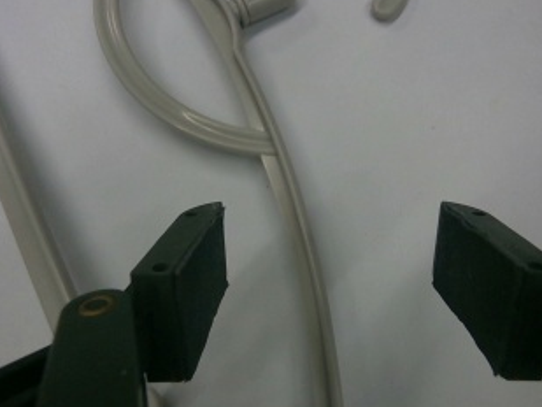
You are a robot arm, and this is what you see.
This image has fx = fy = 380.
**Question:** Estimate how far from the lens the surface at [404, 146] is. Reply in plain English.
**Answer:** The camera is 0.150 m from the surface at [404, 146].

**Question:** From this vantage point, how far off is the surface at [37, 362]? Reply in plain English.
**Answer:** 0.066 m or so.

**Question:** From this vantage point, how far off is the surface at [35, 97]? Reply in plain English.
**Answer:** The surface at [35, 97] sits about 0.170 m away.

